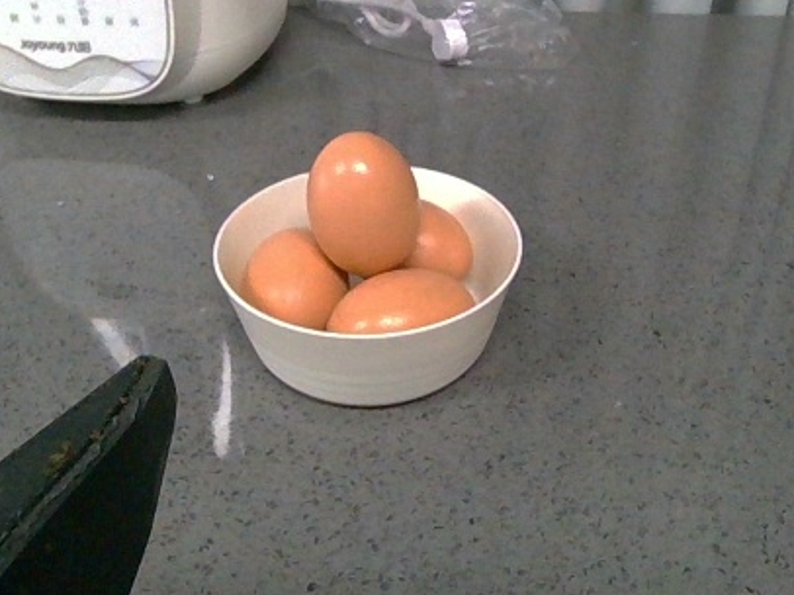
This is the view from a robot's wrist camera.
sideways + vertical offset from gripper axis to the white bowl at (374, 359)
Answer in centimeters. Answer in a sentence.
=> The sideways and vertical offset from the gripper's axis to the white bowl at (374, 359) is 2.1 centimeters left and 10.8 centimeters down.
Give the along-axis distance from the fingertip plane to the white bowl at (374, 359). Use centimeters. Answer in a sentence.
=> The white bowl at (374, 359) lies ahead of the gripper tips, along the gripper axis, by 12.6 centimeters.
